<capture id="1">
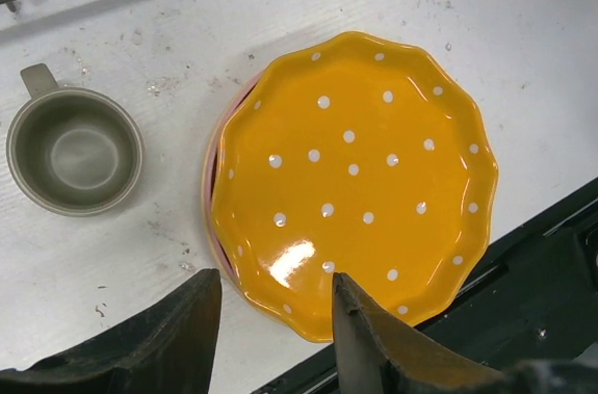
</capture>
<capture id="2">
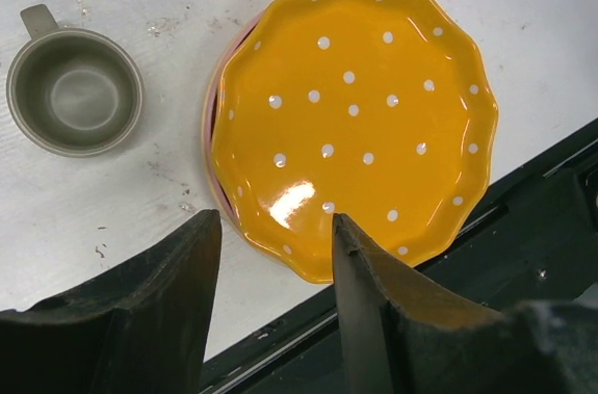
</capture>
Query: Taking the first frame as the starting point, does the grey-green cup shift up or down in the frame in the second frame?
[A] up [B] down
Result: A
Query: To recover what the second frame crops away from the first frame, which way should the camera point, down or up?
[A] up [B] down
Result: A
